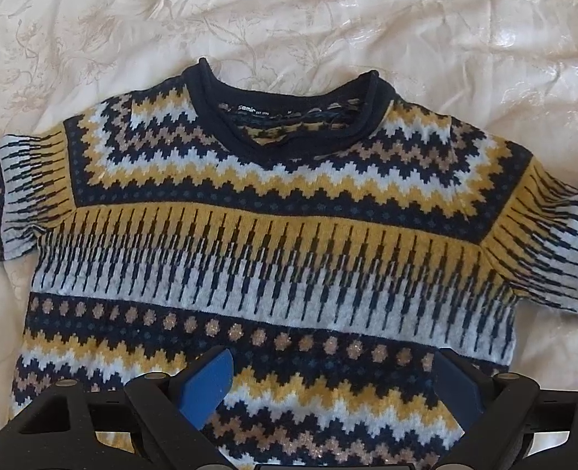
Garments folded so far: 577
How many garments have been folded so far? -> So far, 577 garments have been folded.
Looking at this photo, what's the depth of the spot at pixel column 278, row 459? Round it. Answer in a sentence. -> Looking through the camera, the spot at pixel column 278, row 459 is about 9 inches away.
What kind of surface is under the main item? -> It is lying on a pale, cream-coloured fabric with a faint pattern.
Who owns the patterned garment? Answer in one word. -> Unknown
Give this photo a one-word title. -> Knitwear
